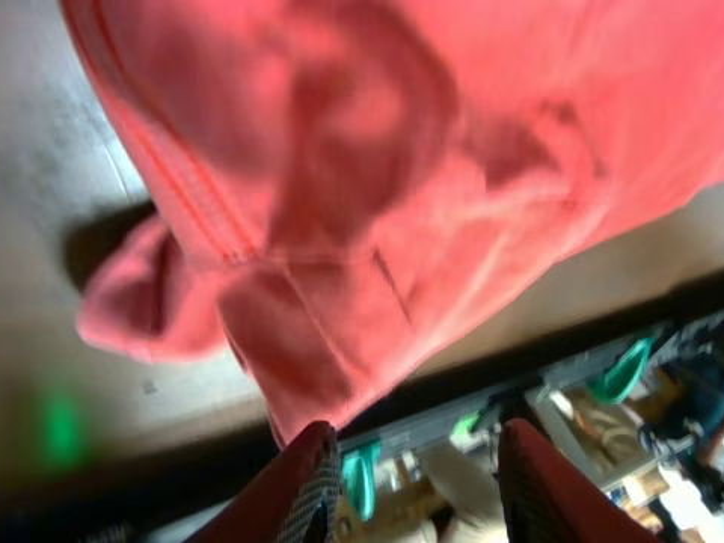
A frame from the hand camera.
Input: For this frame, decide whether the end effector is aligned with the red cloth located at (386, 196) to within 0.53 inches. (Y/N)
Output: N
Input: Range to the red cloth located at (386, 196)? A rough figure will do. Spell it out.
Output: five inches
